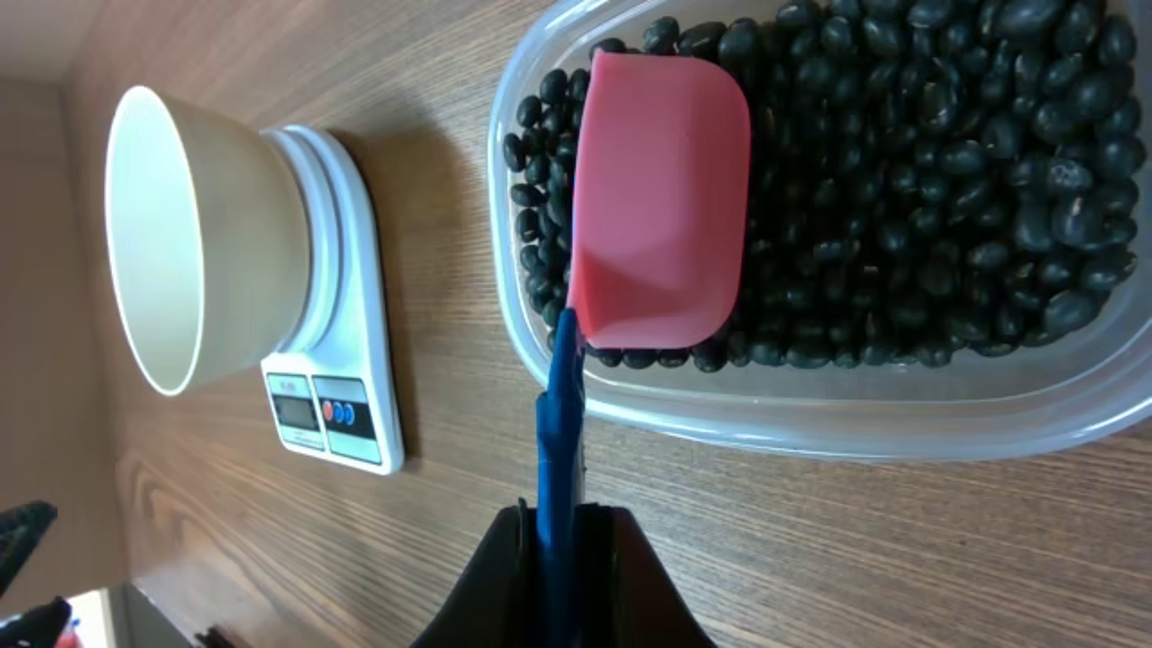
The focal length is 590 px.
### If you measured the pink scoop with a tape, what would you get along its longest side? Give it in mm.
Roughly 65 mm.

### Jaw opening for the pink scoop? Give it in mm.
Roughly 39 mm.

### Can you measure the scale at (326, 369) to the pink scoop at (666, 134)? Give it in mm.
Roughly 305 mm.

